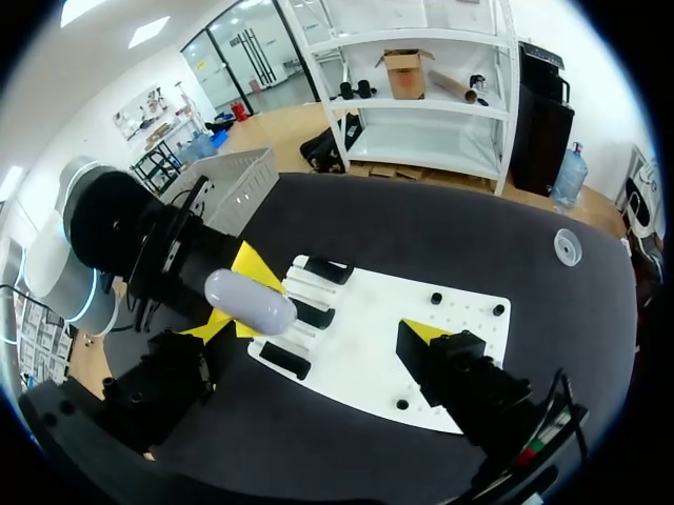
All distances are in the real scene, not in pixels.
What's the length of the vector from the point at (410, 203) to the point at (457, 129)?
~162.5 centimetres
Depth ordering question: the point at (460, 78) in front of the point at (457, 129) relative to the camera? (yes/no)
Yes
Let me know the depth of the point at (296, 322).
~26.3 centimetres
Tell me the distance between the point at (296, 322) and the point at (379, 389).
~12.9 centimetres
